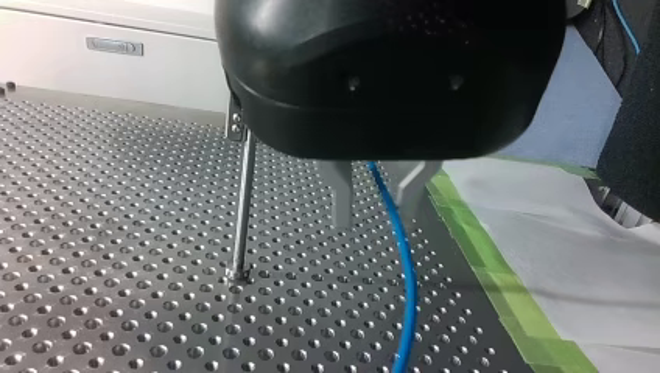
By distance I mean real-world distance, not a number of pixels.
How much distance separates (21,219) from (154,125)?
26.0 centimetres

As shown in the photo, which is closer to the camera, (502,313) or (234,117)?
(234,117)

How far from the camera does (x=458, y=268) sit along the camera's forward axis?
0.414 metres

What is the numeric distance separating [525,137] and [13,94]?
2.759 ft

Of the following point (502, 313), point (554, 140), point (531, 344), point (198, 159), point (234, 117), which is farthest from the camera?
point (554, 140)

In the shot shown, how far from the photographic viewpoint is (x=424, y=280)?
38.8 cm

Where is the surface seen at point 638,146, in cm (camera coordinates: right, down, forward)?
(44.9, -8.1, 70.1)

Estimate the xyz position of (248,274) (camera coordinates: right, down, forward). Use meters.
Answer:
(-0.064, 0.054, 0.347)

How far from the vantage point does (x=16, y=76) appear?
3.450 feet

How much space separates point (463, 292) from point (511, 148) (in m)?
0.586

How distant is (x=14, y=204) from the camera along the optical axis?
379 millimetres

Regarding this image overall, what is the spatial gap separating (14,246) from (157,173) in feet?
0.536

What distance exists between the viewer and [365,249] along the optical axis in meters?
0.415

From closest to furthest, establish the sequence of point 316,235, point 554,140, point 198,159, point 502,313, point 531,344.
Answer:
point 531,344 → point 502,313 → point 316,235 → point 198,159 → point 554,140

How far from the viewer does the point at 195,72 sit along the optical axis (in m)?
1.103

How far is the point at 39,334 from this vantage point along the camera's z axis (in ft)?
0.872

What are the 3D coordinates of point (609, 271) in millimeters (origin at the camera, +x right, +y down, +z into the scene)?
(275, 70, 476)

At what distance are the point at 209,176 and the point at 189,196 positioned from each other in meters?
0.053

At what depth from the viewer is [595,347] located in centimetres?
34.8

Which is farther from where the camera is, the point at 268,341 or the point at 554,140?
the point at 554,140

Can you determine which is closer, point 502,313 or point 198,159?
point 502,313

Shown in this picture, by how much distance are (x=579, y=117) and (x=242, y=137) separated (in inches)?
33.78

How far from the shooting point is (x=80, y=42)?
104.2cm
